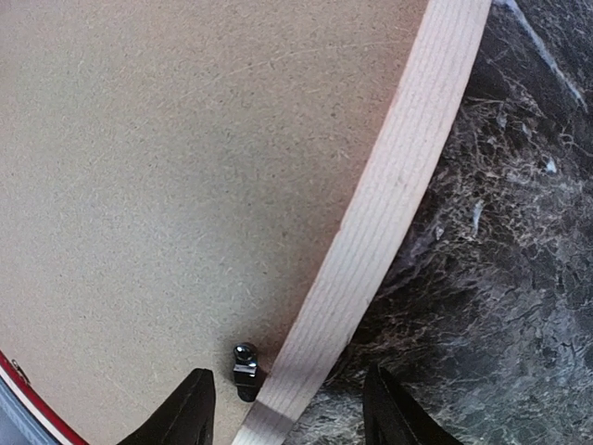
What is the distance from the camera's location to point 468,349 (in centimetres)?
9.0

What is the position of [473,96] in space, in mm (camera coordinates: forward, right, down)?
(80, 56, -38)

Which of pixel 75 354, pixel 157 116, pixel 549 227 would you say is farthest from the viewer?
pixel 75 354

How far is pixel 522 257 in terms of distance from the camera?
82mm

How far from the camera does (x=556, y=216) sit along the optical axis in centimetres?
7.7

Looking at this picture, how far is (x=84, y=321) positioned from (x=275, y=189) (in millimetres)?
118

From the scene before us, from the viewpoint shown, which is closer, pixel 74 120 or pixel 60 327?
pixel 74 120

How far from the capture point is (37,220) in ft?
0.437

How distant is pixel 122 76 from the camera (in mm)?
108

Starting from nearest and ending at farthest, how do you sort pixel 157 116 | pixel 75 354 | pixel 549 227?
pixel 549 227 < pixel 157 116 < pixel 75 354

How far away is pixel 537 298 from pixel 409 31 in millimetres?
96

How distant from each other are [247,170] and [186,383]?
2.63 inches

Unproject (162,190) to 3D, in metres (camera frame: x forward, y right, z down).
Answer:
(0.108, -0.045, -0.012)

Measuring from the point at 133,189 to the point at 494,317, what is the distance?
13.7cm

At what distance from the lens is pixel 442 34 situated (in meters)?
0.066

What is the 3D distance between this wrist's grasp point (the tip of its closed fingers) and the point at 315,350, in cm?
2.0

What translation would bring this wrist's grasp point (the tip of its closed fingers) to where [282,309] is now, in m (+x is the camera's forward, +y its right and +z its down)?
(0.008, -0.002, -0.024)

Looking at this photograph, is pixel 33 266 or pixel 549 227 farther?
pixel 33 266

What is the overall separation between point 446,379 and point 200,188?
0.357ft

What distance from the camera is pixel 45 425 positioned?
0.160m

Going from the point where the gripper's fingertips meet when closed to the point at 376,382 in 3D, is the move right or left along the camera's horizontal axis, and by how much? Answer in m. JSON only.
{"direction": "right", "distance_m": 0.025}

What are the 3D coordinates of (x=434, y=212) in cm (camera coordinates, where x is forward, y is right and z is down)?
(8.8, 4.4, -0.3)

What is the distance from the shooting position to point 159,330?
4.57 inches

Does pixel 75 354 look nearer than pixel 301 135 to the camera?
No

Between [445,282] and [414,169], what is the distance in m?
0.041

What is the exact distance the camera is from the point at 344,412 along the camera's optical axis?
0.105 meters

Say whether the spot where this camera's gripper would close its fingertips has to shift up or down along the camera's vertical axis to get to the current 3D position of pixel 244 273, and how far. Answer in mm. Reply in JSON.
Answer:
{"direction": "up", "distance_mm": 35}
